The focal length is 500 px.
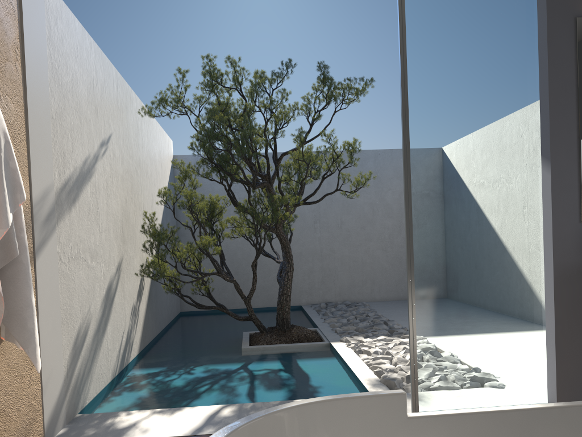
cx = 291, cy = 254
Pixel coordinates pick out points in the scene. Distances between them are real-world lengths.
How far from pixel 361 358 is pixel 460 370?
1.73 m

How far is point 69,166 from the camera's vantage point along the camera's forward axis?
3.66m

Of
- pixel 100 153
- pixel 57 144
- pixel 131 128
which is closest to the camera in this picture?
pixel 57 144

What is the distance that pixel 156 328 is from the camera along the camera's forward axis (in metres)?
6.61

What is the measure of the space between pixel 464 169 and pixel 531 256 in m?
0.72

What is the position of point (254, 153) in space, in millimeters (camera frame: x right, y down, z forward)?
(-354, -975, 4851)

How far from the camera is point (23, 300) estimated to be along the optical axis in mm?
2523

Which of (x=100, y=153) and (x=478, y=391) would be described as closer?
(x=478, y=391)

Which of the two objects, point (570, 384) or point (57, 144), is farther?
point (57, 144)

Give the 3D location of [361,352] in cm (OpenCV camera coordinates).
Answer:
(72, 100, 516)

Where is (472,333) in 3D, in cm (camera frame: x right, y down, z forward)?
(117, 50, 324)

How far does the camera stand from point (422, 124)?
10.4ft

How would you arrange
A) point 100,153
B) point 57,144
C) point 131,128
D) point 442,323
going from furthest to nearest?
point 131,128 > point 100,153 > point 57,144 > point 442,323

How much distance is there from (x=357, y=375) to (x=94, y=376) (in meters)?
2.17

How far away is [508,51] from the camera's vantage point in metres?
3.21

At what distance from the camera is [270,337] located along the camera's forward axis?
5.94 metres

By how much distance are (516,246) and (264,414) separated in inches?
97.9

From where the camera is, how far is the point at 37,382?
9.74 ft

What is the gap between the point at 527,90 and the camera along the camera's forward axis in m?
3.23

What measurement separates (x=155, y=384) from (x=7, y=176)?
2510 mm

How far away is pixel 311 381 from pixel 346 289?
4854 millimetres

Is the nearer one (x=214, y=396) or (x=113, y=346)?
(x=214, y=396)

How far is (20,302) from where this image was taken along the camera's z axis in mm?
2511
